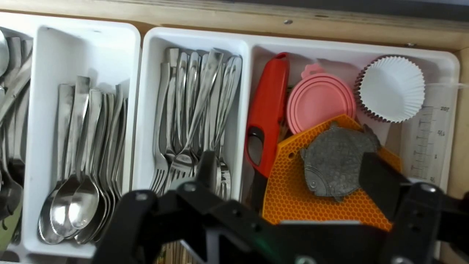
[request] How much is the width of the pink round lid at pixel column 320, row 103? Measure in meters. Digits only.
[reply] 0.082
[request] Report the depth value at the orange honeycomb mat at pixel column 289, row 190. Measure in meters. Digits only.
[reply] 0.326
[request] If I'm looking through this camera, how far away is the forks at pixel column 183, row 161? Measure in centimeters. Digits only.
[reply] 33.9
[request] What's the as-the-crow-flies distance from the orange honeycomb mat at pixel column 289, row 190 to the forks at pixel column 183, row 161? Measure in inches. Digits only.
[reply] 5.3
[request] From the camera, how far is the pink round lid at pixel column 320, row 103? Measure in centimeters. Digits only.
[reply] 33.2
